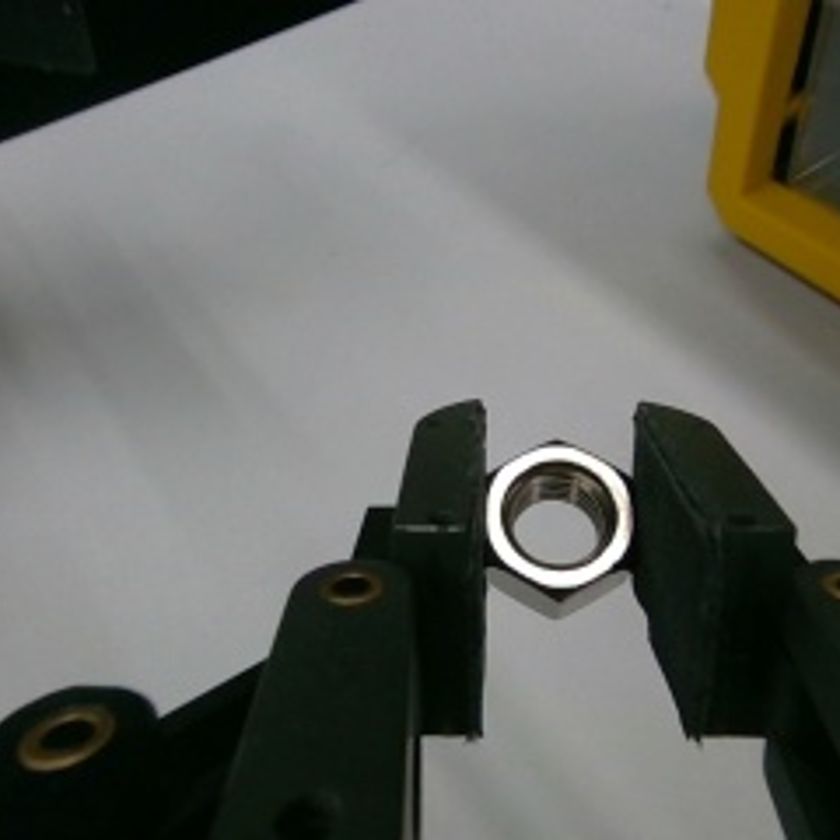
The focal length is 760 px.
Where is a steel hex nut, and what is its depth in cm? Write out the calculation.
Location: (554, 474)
Edges: (560, 442), (560, 614)
Span in pixels = 614 - 442 = 172 px
True span: about 2.0 cm
Depth = focal length * true span / span in pixels = 760 * 2.0 / 172 = 8.8 cm
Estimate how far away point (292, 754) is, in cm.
5.0
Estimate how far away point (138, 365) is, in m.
0.266
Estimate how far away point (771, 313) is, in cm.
25.2
